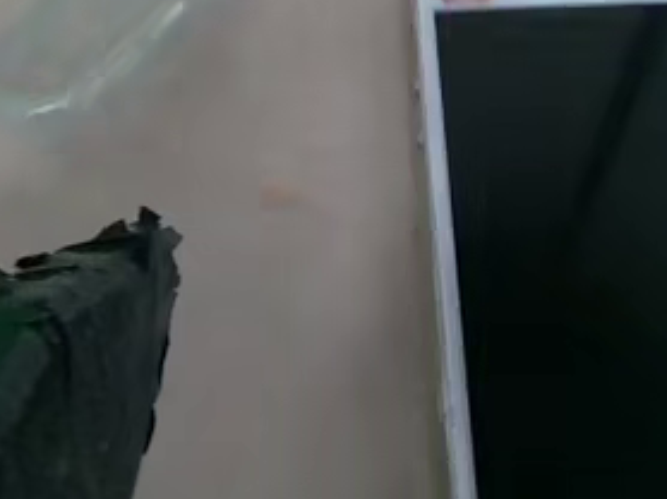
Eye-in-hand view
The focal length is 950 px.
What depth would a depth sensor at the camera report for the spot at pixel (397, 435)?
13.6 cm
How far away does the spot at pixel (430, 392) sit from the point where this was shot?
13.9 cm
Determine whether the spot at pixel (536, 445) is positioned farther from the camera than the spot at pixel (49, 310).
yes
